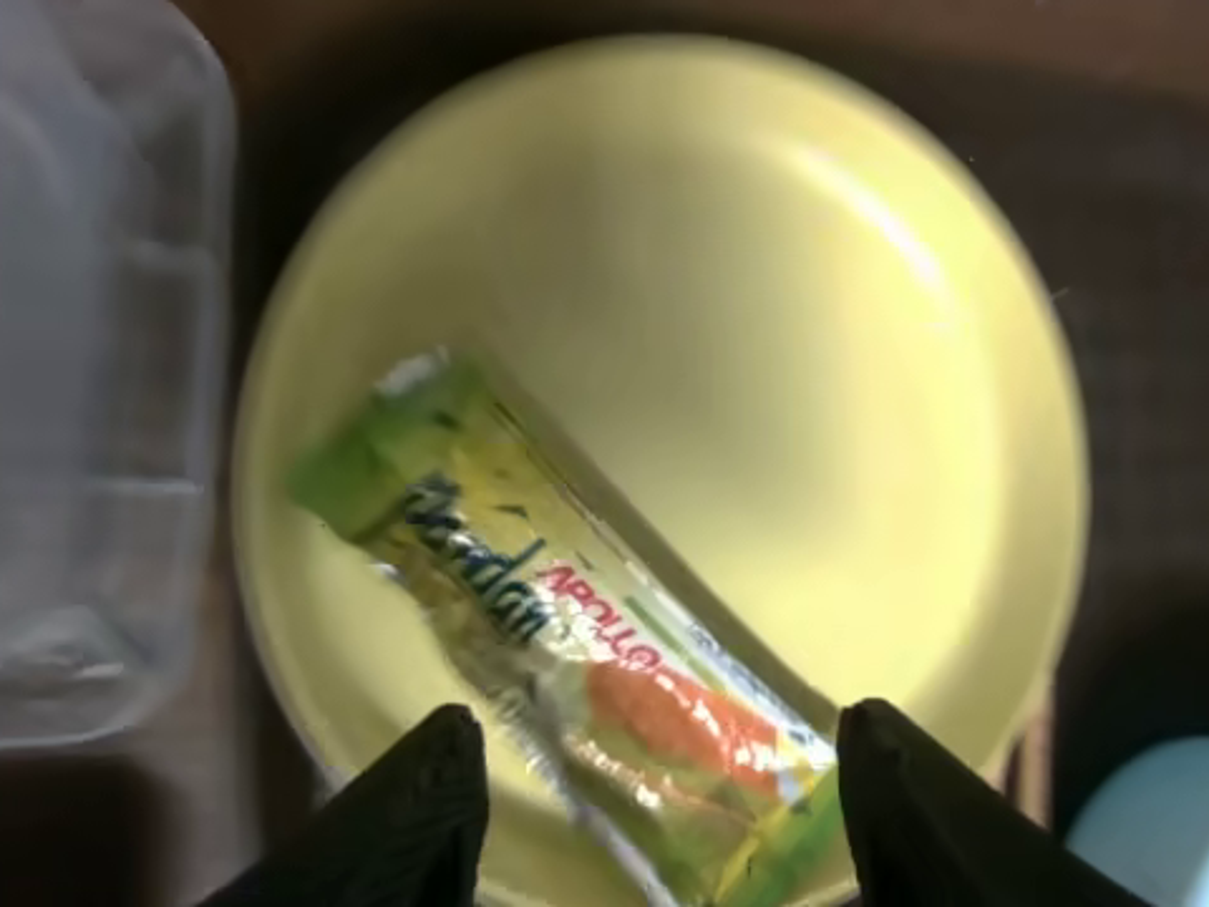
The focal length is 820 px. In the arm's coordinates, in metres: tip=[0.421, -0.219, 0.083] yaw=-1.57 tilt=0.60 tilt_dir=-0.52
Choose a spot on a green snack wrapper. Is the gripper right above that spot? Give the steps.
Green snack wrapper: pixel (688, 769)
Where the gripper would land: (526, 640)
Offset right in the image: about 0.035 m
Offset up in the image: about -0.029 m
Image right, in the arm's axes = (cos(yaw), sin(yaw)) = (cos(-1.57), sin(-1.57)) = (0.001, -1.000)
Image up, in the arm's axes = (-sin(yaw), cos(yaw)) = (1.000, 0.001)
Move = offset right * image right + offset up * image up = 0.035 * (0.001, -1.000) + (-0.029) * (1.000, 0.001) = (-0.029, -0.035) m
New position = tip + move = (0.421, -0.219) + (-0.029, -0.035) = (0.392, -0.254) m
Distance to move = sqrt((-0.029)^2 + (-0.035)^2) = 0.045 m
Lined up (within 0.02 m)? 0.045 >= 0.02, so no
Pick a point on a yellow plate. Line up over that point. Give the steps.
Yellow plate: pixel (729, 263)
Where the gripper would land: (526, 640)
Offset right in the image: about 0.047 m
Offset up in the image: about 0.085 m
Image right, in the arm's axes = (cos(yaw), sin(yaw)) = (cos(-1.57), sin(-1.57)) = (0.001, -1.000)
Image up, in the arm's axes = (-sin(yaw), cos(yaw)) = (1.000, 0.001)
Move = offset right * image right + offset up * image up = 0.047 * (0.001, -1.000) + 0.085 * (1.000, 0.001) = (0.085, -0.047) m
New position = tip + move = (0.421, -0.219) + (0.085, -0.047) = (0.506, -0.266) m
Distance to move = sqrt(0.085^2 + (-0.047)^2) = 0.097 m
Already lined up (within 0.02 m)? 0.097 >= 0.02, so no
